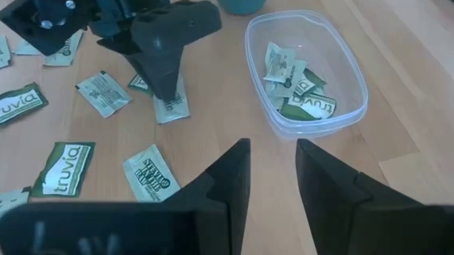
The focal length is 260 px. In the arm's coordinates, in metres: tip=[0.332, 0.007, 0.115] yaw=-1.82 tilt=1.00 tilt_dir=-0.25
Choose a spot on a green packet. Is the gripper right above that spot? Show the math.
Green packet: pixel (60, 180)
Spot straight below the gripper: (264, 224)
Offset right in the picture ≈ -0.179 m
Offset up in the picture ≈ 0.035 m
Picture right, in the arm's axes = (cos(yaw), sin(yaw)) = (cos(-1.82), sin(-1.82)) = (-0.247, -0.969)
Picture up, in the arm's axes = (-sin(yaw), cos(yaw)) = (0.969, -0.247)
Move = offset right × picture right + offset up × picture up = -0.179 × (-0.247, -0.969) + 0.035 × (0.969, -0.247) = (0.078, 0.165) m
Target = tip + move = (0.332, 0.007) + (0.078, 0.165) = (0.410, 0.172) m
Length of the move = √(0.078² + 0.165²) = 0.183 m
Lined up (within 0.02 m)? 0.183 ≥ 0.02, so no
